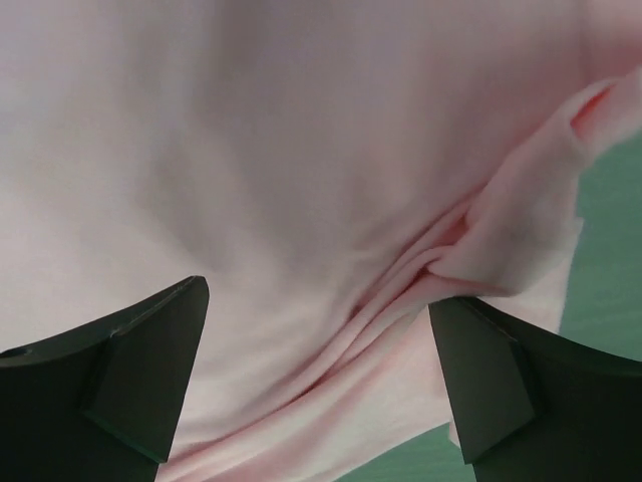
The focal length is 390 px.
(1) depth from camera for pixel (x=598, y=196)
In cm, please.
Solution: 12.1
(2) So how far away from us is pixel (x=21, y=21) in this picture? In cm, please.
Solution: 11.4
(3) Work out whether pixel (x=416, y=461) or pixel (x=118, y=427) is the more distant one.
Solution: pixel (x=416, y=461)
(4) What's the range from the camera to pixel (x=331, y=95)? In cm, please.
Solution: 11.5
